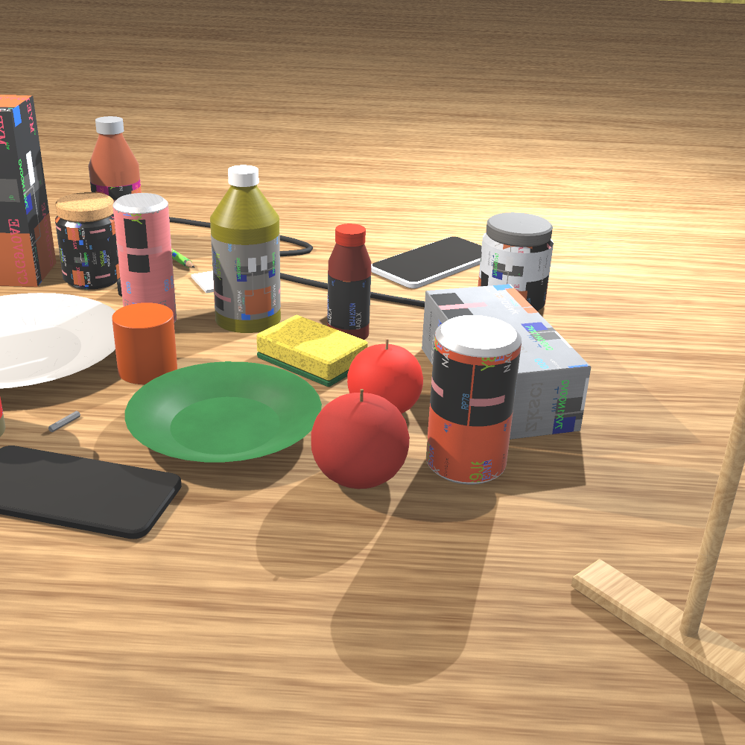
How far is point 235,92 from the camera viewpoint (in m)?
1.95

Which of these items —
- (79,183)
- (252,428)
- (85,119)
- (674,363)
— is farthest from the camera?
(85,119)

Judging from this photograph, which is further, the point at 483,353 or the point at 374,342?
the point at 374,342

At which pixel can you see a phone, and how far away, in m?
(83, 492), 0.700 m

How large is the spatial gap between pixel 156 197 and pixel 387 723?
1.920ft

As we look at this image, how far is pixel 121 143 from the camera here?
1.04m

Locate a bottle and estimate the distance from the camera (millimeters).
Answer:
[349, 282], 918 millimeters

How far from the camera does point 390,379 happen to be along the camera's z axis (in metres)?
0.79

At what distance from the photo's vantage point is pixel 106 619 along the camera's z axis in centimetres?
59.6

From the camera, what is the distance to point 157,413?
799 millimetres

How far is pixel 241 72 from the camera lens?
6.988ft

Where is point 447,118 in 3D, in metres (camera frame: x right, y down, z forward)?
(0.146, -0.495, 1.808)

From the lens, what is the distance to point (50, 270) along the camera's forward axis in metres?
1.09

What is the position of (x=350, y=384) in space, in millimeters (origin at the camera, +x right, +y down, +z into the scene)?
(-19, 10, 807)

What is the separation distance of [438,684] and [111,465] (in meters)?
0.32

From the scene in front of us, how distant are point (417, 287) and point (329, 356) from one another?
245mm

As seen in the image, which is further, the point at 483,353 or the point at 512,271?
the point at 512,271

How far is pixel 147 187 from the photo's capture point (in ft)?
4.50

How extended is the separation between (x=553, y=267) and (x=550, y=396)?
0.40 meters
